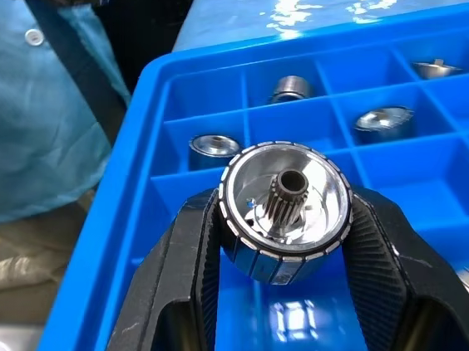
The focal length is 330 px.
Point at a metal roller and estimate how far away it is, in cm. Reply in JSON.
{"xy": [285, 197], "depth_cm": 7.7}
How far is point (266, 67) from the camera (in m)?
0.221
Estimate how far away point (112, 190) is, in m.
0.142
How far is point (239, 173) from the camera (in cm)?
8.9
